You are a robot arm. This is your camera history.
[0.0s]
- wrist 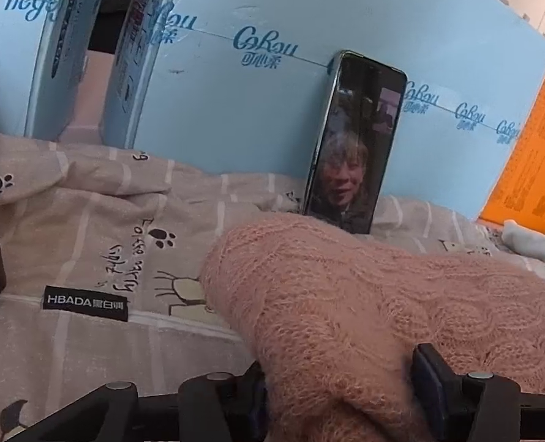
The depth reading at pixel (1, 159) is 25.6 centimetres.
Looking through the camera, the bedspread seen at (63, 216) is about 26.4 centimetres away.
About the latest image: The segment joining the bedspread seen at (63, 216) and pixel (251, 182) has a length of 16.9 centimetres.
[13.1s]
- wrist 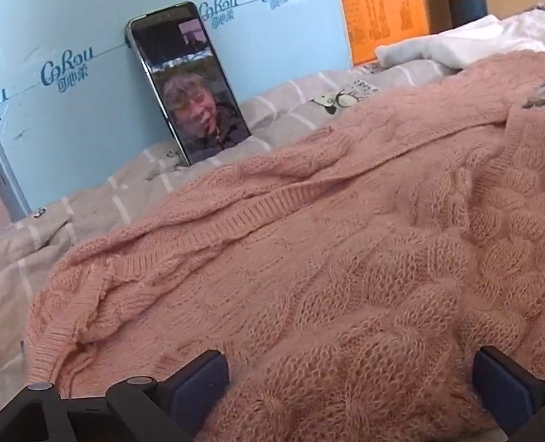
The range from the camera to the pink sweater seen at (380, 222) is 22.7 centimetres.
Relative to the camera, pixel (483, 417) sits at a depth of 12.5 centimetres.
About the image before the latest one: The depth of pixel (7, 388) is 15.6 centimetres.
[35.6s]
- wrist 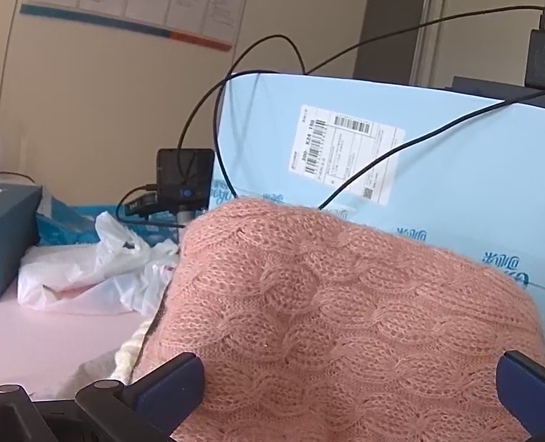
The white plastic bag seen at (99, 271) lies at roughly 49.8 centimetres from the camera.
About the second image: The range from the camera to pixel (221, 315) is 21.3 centimetres.
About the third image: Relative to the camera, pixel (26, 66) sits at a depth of 157.5 centimetres.
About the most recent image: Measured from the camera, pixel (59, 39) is 164.5 centimetres away.
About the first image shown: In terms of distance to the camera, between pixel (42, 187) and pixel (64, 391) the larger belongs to pixel (42, 187).
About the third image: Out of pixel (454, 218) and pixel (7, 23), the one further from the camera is pixel (7, 23).
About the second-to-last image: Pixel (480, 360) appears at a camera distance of 12.4 centimetres.
